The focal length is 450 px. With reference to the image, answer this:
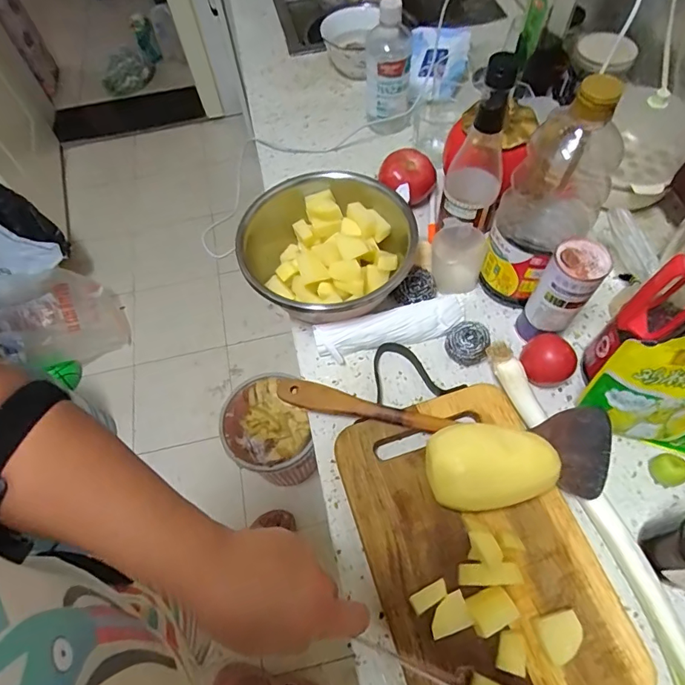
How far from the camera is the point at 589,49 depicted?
67.2 centimetres

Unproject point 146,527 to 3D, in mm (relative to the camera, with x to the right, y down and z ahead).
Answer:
(-121, 114, 280)

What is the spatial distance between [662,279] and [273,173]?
1.893ft

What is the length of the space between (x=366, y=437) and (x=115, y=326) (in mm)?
1305

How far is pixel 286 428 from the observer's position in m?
1.092

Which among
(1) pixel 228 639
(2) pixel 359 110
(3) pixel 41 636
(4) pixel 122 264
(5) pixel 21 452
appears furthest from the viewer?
(4) pixel 122 264

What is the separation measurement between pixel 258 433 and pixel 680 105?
3.095 ft

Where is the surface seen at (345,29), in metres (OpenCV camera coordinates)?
(0.006, -0.564, 0.818)

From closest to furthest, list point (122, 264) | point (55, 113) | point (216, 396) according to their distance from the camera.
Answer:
point (216, 396) < point (122, 264) < point (55, 113)

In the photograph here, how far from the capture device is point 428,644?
0.390 meters

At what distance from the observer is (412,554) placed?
429 millimetres

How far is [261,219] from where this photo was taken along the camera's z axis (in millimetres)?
613

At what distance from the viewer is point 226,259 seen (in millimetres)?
1615

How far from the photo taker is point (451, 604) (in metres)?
0.396

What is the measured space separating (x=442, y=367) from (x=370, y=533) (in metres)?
0.210

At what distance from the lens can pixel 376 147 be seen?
0.764m

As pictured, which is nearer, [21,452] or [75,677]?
[75,677]

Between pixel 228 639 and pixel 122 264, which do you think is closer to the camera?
pixel 228 639

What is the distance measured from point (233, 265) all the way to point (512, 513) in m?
1.378

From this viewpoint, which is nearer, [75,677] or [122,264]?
[75,677]

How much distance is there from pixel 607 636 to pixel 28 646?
43.0 cm

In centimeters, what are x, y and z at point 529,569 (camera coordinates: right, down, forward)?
(17.4, 21.1, 42.2)

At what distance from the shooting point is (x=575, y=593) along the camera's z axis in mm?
409
